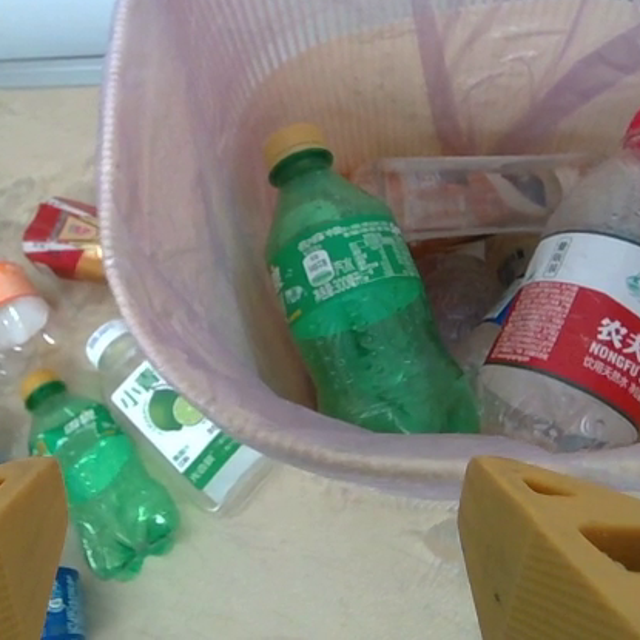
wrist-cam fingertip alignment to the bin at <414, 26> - 3 in right / 2 in up
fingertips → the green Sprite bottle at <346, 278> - 6 in
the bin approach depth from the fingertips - 10 in
